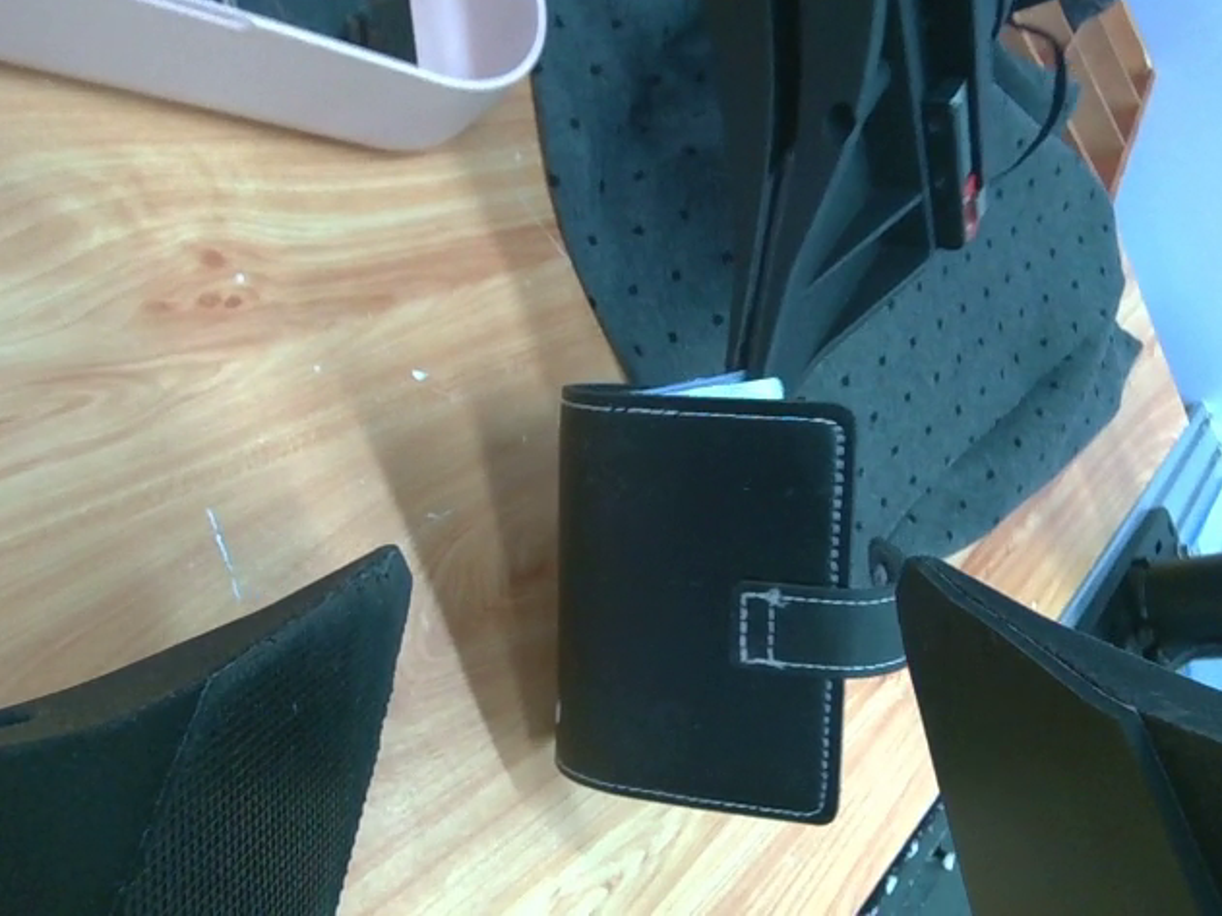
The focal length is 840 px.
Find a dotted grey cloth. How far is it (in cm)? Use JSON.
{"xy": [977, 372], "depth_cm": 38.2}
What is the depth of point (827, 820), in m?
0.197
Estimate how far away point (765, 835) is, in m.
0.286
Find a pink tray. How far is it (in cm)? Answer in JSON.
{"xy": [161, 43], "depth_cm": 17.9}
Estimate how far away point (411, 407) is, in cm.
23.2
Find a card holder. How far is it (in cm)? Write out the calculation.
Location: (719, 634)
Opposite edges: (728, 809), (733, 399)
Apparent span = sqrt((733 - 728)**2 + (809 - 399)**2) = 410 px
Actual span ~ 9.8 cm
Distance from the camera = focal length * actual span / apparent span = 840 * 9.8 / 410 = 20.1 cm
